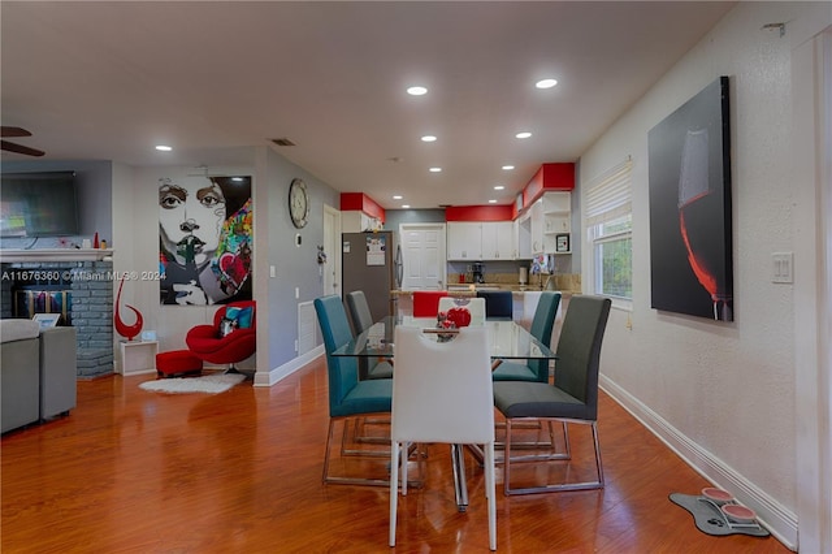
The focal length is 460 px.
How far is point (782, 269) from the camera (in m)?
1.945
